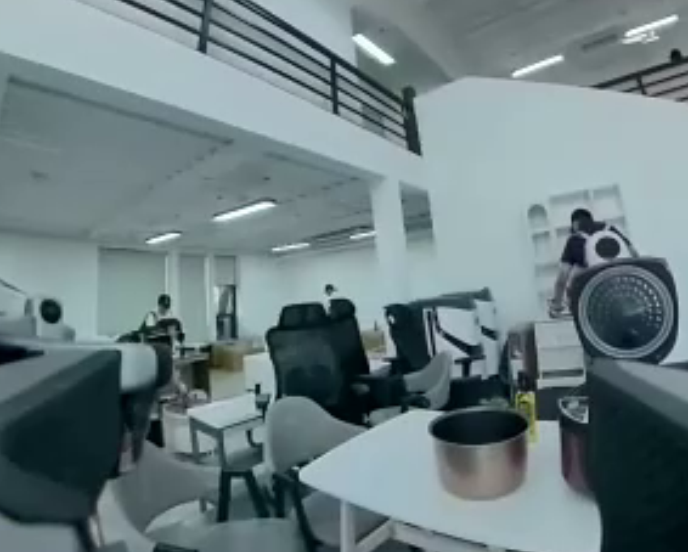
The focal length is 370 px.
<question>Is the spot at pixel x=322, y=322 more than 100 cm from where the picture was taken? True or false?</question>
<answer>true</answer>
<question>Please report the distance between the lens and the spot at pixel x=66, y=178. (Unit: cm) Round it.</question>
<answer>338 cm</answer>
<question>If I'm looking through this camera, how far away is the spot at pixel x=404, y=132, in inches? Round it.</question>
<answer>183 in</answer>
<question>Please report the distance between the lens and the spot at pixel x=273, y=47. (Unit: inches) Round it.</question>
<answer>118 in</answer>
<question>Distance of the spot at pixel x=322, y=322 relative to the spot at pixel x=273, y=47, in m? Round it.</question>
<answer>2.55 m</answer>
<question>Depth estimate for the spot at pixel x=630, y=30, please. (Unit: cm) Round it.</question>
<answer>533 cm</answer>
